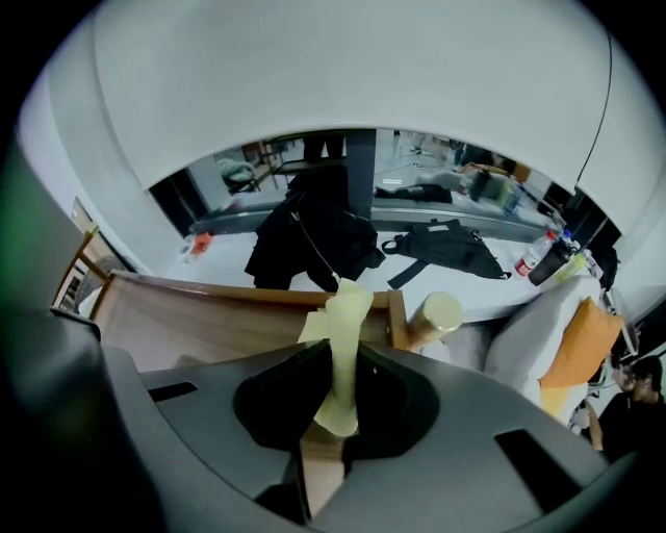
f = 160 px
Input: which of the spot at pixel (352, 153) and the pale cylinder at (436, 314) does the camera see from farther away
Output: spot at pixel (352, 153)
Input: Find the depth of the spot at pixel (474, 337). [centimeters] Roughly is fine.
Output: 63
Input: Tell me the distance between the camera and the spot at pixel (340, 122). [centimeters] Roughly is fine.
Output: 26
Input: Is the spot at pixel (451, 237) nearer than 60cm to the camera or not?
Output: yes
